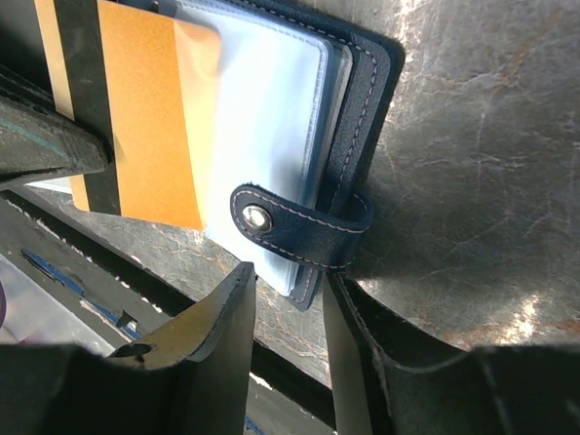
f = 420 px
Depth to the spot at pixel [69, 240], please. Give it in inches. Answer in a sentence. The image puts the spot at pixel [69, 240] at a depth of 12.6 inches.
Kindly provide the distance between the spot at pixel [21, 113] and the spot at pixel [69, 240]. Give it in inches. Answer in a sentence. The segment joining the spot at pixel [21, 113] and the spot at pixel [69, 240] has a length of 8.2 inches.
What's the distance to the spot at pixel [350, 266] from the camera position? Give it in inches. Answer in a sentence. The image puts the spot at pixel [350, 266] at a depth of 5.7 inches.
